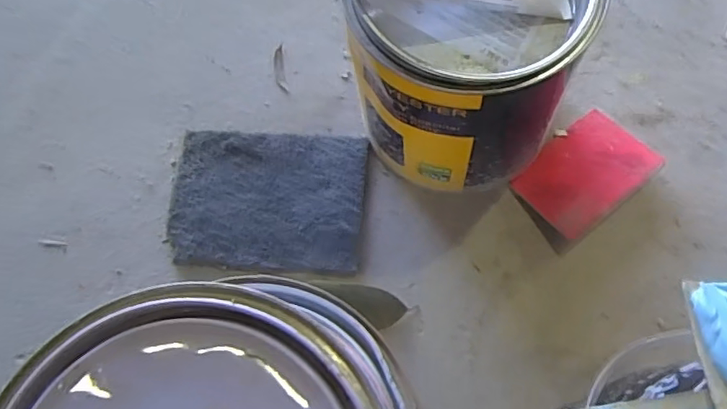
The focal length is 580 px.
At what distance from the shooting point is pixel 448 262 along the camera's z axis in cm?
42.9

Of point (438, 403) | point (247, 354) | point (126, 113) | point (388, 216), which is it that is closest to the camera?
point (247, 354)

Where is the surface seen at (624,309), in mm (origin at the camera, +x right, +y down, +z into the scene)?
(188, 75, 407)

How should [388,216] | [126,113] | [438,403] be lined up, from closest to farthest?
[438,403] → [388,216] → [126,113]

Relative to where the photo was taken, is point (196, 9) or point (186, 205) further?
point (196, 9)

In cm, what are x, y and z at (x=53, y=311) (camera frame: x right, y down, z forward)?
(-23.4, 8.1, 44.6)

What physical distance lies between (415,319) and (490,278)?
6.3 cm

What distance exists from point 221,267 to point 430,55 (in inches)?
8.90

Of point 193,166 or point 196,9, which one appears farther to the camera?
point 196,9

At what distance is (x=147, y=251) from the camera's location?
0.46 meters

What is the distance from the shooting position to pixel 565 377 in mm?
398

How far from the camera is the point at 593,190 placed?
426 millimetres

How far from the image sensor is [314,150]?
0.46 meters

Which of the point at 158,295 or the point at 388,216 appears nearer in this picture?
the point at 158,295

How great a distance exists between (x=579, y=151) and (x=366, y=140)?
168mm

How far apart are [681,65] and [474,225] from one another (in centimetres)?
22.6

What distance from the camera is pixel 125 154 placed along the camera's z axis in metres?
0.48

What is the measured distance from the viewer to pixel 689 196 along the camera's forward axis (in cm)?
43.1

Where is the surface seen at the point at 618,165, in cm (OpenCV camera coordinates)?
(19.4, -3.0, 43.0)

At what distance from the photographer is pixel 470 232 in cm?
43.3

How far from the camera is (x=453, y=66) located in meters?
0.33

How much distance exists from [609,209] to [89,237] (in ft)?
1.32

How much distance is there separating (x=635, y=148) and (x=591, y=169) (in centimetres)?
4.2
